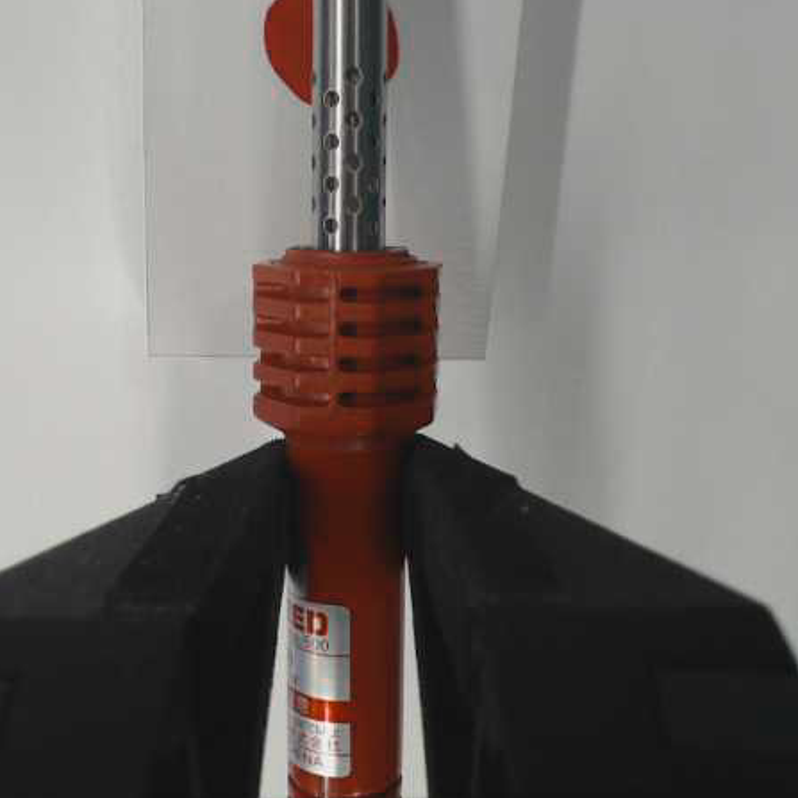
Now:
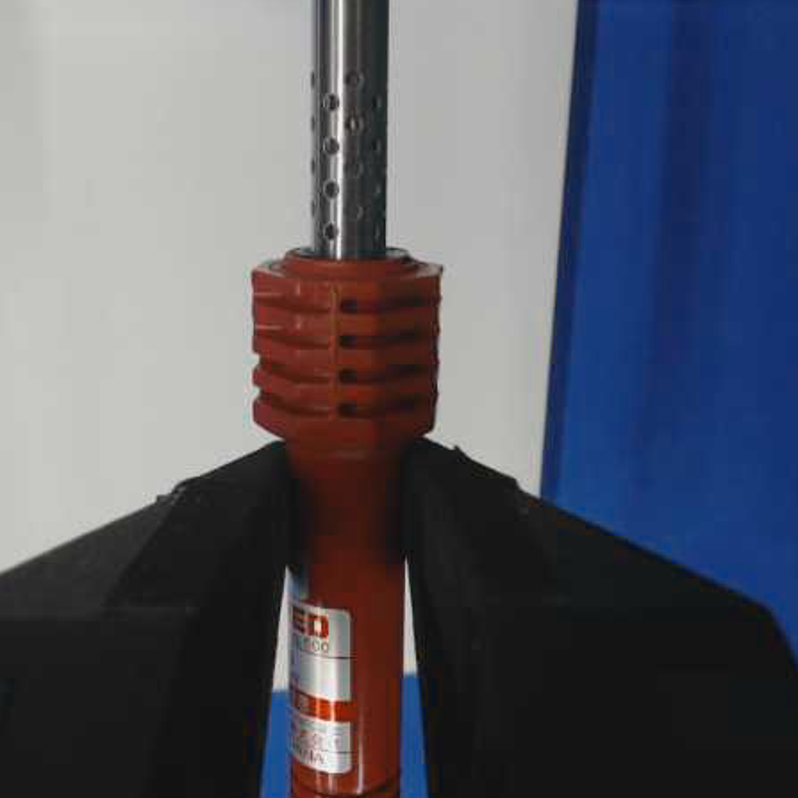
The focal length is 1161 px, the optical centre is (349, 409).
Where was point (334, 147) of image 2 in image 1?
moved
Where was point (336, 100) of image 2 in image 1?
moved
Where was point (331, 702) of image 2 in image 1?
moved
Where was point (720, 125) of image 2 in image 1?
out of view
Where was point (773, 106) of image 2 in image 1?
out of view
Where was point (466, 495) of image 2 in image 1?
on the gripper
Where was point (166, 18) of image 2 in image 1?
hidden
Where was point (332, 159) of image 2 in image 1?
moved
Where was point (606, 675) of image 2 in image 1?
on the gripper
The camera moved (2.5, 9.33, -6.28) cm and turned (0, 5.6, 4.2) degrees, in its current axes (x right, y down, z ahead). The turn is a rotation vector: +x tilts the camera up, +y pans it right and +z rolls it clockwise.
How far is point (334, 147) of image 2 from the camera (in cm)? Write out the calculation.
Same point in image 1: it moved, so can't triangulate
Depth: about 14.8 cm
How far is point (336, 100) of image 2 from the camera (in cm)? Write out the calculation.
Same point in image 1: it moved, so can't triangulate
Depth: about 14.6 cm
